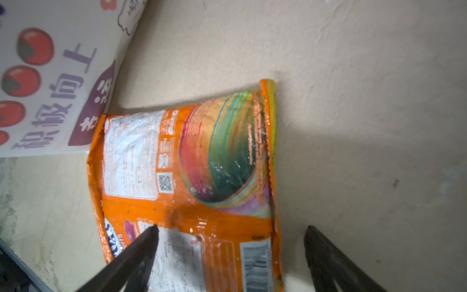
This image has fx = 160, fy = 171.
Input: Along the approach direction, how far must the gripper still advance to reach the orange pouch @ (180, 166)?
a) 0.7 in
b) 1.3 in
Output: a
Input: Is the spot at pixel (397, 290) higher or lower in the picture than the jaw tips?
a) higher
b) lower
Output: b
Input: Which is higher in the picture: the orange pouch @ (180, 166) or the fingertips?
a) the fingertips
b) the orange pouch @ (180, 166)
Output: b
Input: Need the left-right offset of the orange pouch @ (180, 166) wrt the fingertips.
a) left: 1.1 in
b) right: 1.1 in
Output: a
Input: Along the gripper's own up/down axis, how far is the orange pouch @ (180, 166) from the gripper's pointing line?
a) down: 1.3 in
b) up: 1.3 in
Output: b
